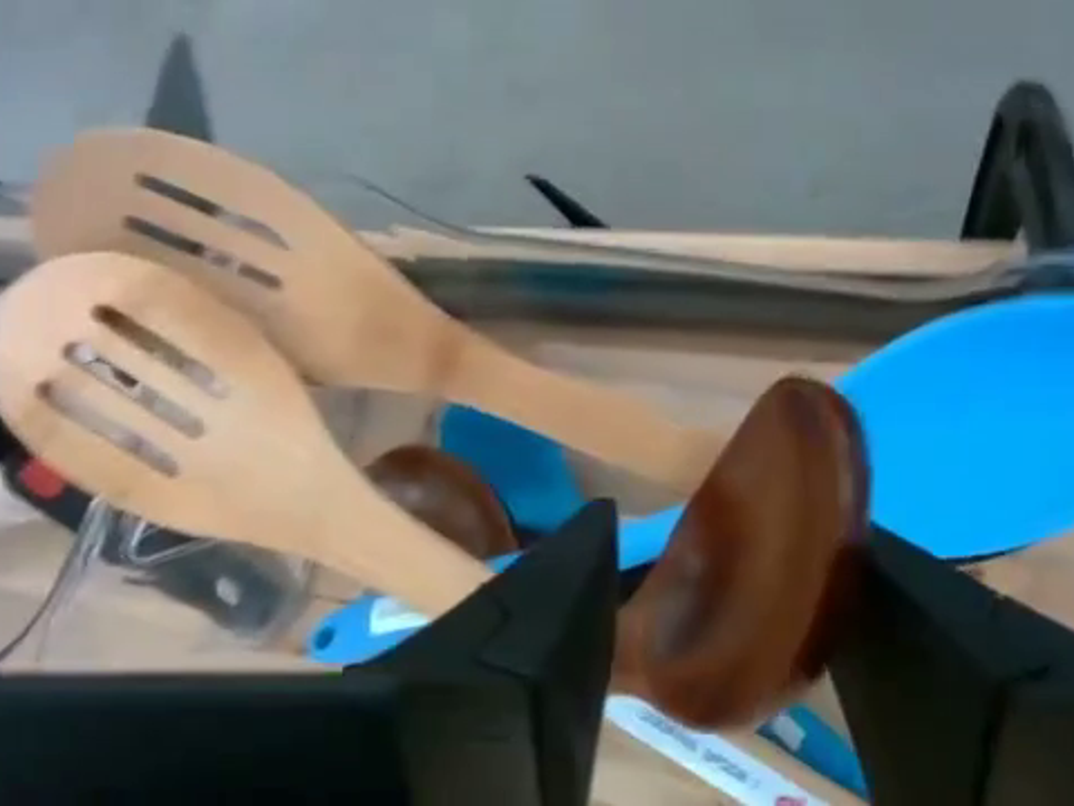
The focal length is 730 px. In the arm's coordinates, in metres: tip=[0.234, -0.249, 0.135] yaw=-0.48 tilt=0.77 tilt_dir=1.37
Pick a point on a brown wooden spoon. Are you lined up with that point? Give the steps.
Brown wooden spoon: at (759, 558)
Going straight down, the gripper lands at: (716, 528)
Gap right in the picture ≈ 0.007 m
Gap up in the picture ≈ -0.007 m
Picture right, in the arm's axes = (cos(yaw), sin(yaw)) = (cos(-0.48), sin(-0.48)) = (0.887, -0.462)
Picture up, in the arm's axes = (-sin(yaw), cos(yaw)) = (0.462, 0.887)
Move = gap right × picture right + gap up × picture up = 0.007 × (0.887, -0.462) + (-0.007) × (0.462, 0.887) = (0.003, -0.009) m
New position = tip + move = (0.234, -0.249) + (0.003, -0.009) = (0.237, -0.258) m
Distance to move = √(0.003² + (-0.009)²) = 0.009 m
Lined up (within 0.02 m)? 0.009 < 0.02, so yes
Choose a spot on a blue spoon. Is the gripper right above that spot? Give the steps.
Blue spoon: at (1030, 426)
Going straight down, the gripper lands at: (716, 528)
Gap right in the picture ≈ 0.059 m
Gap up in the picture ≈ 0.030 m
Picture right, in the arm's axes = (cos(yaw), sin(yaw)) = (cos(-0.48), sin(-0.48)) = (0.887, -0.462)
Picture up, in the arm's axes = (-sin(yaw), cos(yaw)) = (0.462, 0.887)
Move = gap right × picture right + gap up × picture up = 0.059 × (0.887, -0.462) + 0.030 × (0.462, 0.887) = (0.066, -0.001) m
New position = tip + move = (0.234, -0.249) + (0.066, -0.001) = (0.300, -0.250) m
Distance to move = √(0.066² + (-0.001)²) = 0.066 m
Lined up (within 0.02 m)? 0.066 ≥ 0.02, so no
